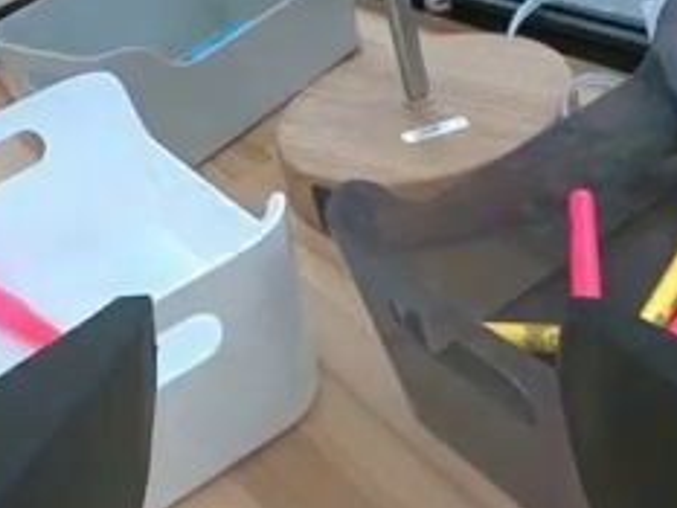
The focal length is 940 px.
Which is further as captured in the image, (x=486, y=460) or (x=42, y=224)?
(x=42, y=224)

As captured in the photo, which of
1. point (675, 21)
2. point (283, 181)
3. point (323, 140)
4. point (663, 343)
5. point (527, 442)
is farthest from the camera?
point (283, 181)

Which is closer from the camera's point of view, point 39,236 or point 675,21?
point 675,21

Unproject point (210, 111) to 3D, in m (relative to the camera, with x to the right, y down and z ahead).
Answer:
(-0.069, -0.077, 0.499)

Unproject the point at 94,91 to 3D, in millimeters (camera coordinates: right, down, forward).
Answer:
(-113, -76, 425)

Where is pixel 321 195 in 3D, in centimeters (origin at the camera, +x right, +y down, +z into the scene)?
(-0.8, -2.6, 41.6)

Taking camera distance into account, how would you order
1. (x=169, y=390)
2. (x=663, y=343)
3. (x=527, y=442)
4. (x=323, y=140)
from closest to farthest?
(x=663, y=343) < (x=527, y=442) < (x=169, y=390) < (x=323, y=140)

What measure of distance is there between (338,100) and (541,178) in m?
0.127

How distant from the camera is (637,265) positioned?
362 mm

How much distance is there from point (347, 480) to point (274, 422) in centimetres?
3.2

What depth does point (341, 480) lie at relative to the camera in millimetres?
314

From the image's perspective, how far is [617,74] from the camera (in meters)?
0.463

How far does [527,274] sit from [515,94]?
3.61 inches

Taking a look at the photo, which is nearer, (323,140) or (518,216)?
(518,216)

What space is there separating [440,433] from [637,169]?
0.477 ft

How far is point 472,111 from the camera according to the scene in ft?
1.375

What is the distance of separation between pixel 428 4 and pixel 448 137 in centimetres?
20.8

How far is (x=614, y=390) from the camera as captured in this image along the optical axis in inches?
3.75

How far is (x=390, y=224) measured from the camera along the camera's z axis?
34.5 cm

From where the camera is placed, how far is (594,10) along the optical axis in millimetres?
492

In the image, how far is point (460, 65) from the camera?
45.6 centimetres

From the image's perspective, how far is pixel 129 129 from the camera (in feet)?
1.384

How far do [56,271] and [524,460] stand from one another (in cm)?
26.2
